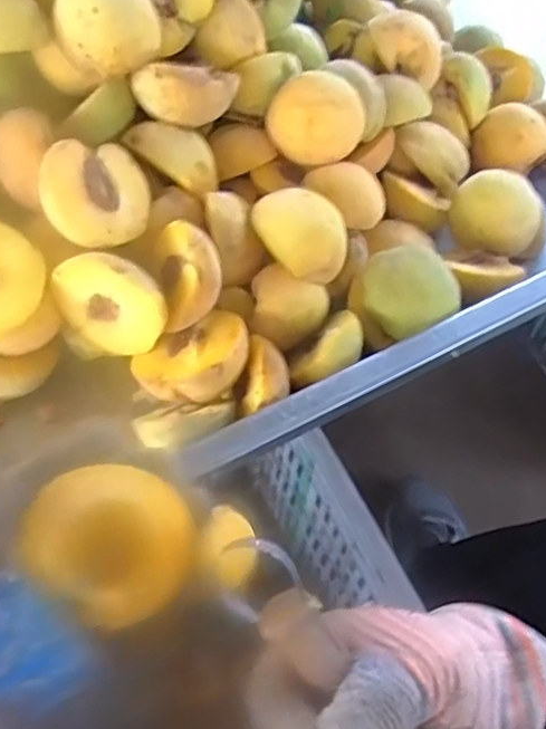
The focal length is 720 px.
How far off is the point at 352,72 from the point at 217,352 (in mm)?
241

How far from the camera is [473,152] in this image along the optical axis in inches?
24.55

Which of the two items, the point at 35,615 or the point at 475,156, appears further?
the point at 475,156

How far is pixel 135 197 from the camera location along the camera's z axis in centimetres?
46.1

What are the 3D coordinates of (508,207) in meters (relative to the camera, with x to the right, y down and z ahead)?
(0.176, -0.118, 0.540)

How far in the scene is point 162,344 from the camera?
1.481ft

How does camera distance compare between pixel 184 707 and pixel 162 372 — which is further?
pixel 162 372

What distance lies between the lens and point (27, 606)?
0.869ft

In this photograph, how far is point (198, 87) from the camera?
0.470 metres

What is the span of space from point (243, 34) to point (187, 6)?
0.043 m

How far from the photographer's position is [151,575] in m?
0.294

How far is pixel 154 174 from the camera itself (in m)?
0.480

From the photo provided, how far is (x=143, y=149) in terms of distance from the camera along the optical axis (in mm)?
482

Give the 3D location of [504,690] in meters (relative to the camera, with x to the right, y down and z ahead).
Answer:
(0.096, 0.135, 0.292)

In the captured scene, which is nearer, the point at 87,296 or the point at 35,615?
the point at 35,615

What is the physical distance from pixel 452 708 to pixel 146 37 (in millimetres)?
417

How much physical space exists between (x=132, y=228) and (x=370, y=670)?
30.1cm

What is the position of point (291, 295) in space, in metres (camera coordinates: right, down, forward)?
(0.012, -0.045, 0.470)

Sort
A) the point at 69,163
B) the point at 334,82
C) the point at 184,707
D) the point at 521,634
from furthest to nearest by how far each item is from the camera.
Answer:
the point at 334,82, the point at 69,163, the point at 521,634, the point at 184,707

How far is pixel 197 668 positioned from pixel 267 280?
0.260 metres

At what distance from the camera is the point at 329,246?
46.8 centimetres

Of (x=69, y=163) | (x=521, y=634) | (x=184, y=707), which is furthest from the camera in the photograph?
(x=69, y=163)

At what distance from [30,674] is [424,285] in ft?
1.096
